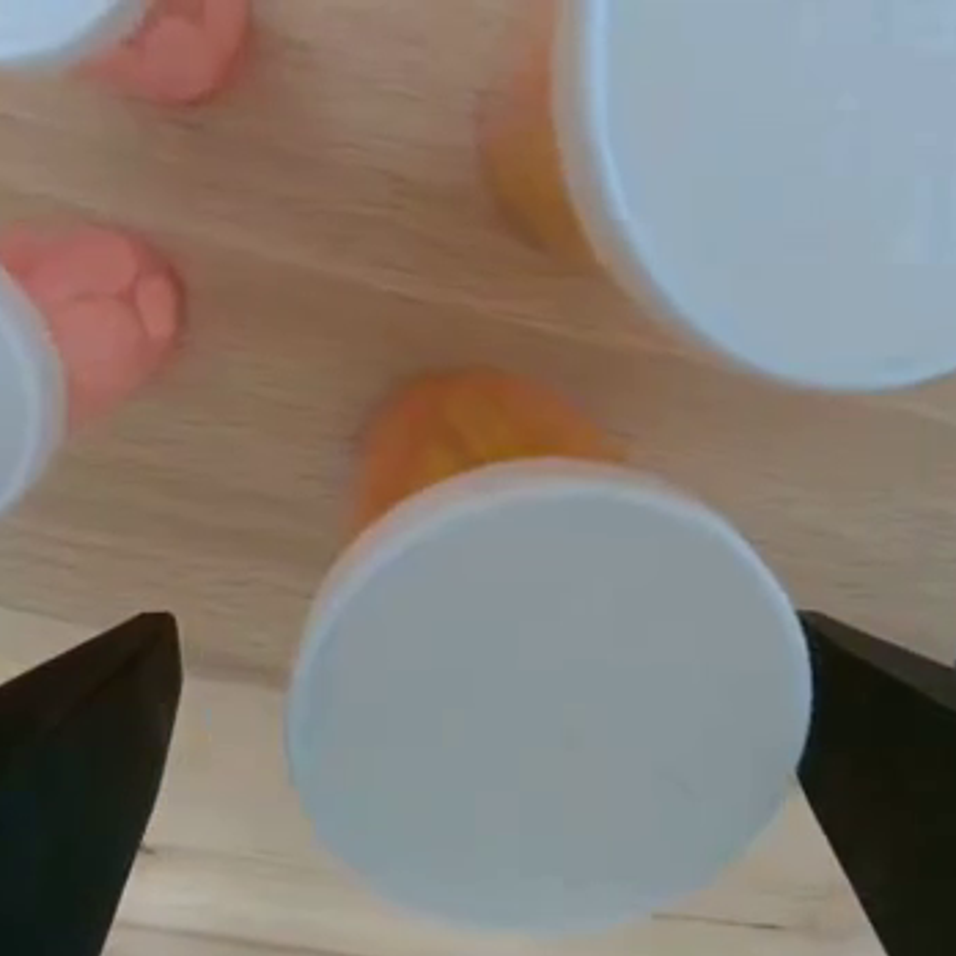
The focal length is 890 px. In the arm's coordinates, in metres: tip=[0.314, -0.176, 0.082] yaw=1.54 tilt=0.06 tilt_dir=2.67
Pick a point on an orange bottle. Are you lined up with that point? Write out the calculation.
Orange bottle: pixel (550, 721)
Where the gripper would land: (482, 650)
Offset right in the picture ~ 0.004 m
Offset up in the picture ~ 0.004 m
Picture right, in the arm's axes = (cos(yaw), sin(yaw)) = (cos(1.54), sin(1.54)) = (0.031, 1.000)
Picture up, in the arm's axes = (-sin(yaw), cos(yaw)) = (-1.000, 0.031)
Move = offset right * picture right + offset up * picture up = 0.004 * (0.031, 1.000) + 0.004 * (-1.000, 0.031) = (-0.004, 0.004) m
New position = tip + move = (0.314, -0.176) + (-0.004, 0.004) = (0.310, -0.172) m
Distance to move = sqrt((-0.004)**2 + 0.004**2) = 0.006 m
Lined up (within 0.02 m)? 0.006 < 0.02, so yes
